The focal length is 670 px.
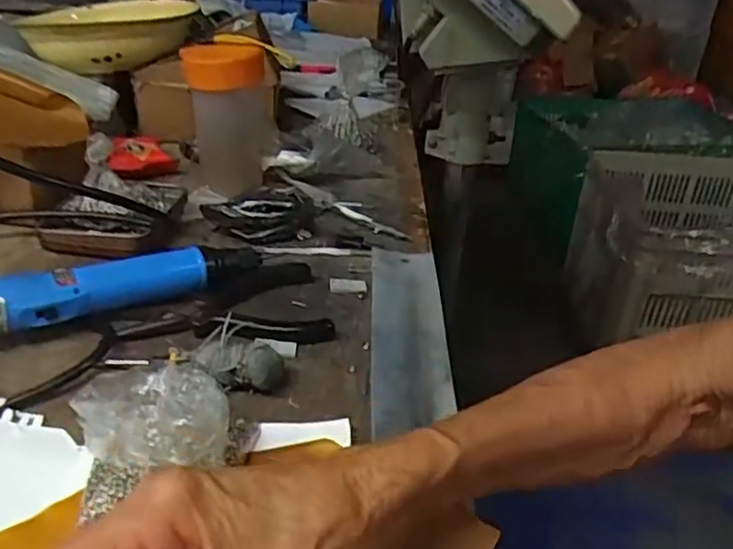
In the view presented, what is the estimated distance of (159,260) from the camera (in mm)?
492

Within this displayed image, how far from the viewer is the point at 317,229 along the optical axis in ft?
2.046

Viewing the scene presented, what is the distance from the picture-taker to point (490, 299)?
177.8 cm

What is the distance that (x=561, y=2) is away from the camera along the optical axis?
641 millimetres

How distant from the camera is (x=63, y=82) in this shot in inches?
29.24

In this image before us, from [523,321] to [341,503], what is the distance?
160.0 cm

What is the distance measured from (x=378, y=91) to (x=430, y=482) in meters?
0.808

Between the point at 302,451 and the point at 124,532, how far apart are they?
0.160m

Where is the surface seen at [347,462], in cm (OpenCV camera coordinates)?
(-0.7, 7.0, 24.7)

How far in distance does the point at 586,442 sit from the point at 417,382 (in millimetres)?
136

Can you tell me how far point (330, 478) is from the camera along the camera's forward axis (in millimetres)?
238

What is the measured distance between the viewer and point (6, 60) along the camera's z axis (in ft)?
2.376

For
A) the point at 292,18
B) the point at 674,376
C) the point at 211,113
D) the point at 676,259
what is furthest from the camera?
the point at 292,18

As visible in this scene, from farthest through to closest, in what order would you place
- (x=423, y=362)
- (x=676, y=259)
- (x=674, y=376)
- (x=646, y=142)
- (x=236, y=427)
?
(x=646, y=142) → (x=676, y=259) → (x=423, y=362) → (x=236, y=427) → (x=674, y=376)

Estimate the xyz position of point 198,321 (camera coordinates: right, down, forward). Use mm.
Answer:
(-118, 33, 468)

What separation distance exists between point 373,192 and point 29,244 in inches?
13.25

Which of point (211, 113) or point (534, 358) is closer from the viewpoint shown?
point (211, 113)

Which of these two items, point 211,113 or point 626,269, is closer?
point 211,113

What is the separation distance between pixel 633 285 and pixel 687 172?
0.619m

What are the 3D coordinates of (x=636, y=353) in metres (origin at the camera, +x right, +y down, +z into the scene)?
(0.133, 0.039, 0.333)

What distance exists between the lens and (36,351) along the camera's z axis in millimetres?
442

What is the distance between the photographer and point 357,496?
0.780 feet
